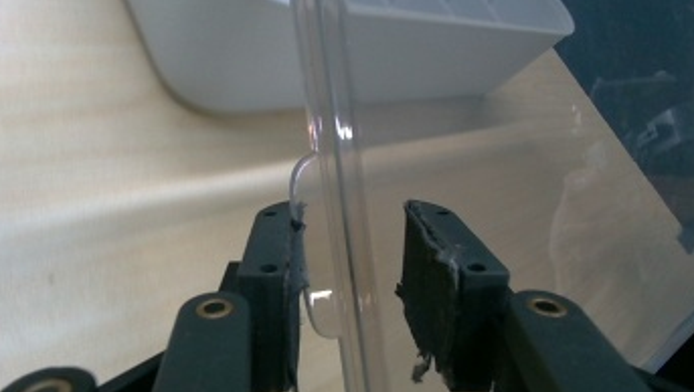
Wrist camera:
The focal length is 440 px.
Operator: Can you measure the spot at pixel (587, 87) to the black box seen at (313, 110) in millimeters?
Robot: I can't find the black box in this picture.
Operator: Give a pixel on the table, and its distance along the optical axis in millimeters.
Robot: (19, 166), 153 millimeters
